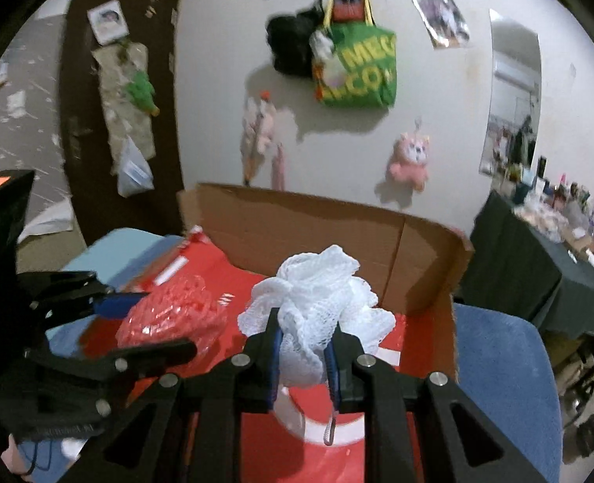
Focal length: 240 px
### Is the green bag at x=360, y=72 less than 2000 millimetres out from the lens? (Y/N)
Y

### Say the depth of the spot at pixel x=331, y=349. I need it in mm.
~85 millimetres

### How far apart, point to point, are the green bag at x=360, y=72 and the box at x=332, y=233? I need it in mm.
~785 millimetres

